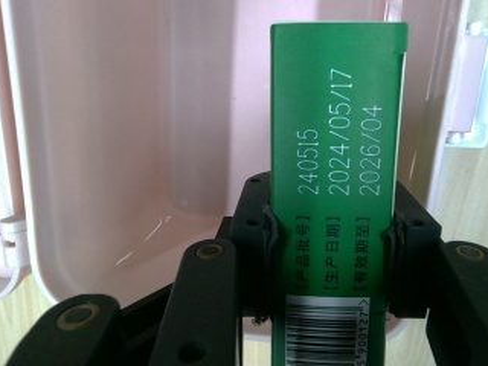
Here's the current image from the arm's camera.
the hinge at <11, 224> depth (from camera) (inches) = 5.0
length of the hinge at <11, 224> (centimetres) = 2.1
